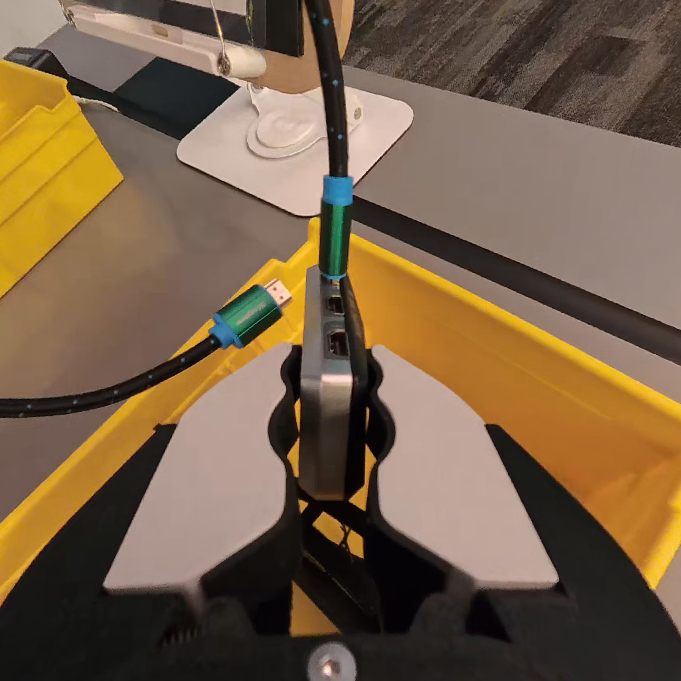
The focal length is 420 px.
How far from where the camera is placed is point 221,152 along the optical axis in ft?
1.543

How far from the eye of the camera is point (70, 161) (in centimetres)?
43.5

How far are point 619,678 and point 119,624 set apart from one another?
0.215 feet

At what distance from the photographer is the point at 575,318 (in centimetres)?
29.2

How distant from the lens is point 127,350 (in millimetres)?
363

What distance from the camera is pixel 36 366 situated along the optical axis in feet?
1.237

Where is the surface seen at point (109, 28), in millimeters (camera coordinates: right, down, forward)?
(-171, -227, 336)

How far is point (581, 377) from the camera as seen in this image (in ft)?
0.592

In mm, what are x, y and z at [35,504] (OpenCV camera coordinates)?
(-142, 78, 192)

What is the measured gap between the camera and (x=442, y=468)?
0.267ft

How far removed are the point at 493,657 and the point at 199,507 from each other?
51 millimetres

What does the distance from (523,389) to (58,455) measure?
13.30 inches

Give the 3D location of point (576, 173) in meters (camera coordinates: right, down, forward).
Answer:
(0.191, -0.131, 0.356)

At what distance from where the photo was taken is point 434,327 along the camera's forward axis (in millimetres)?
233

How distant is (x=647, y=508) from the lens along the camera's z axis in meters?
0.157
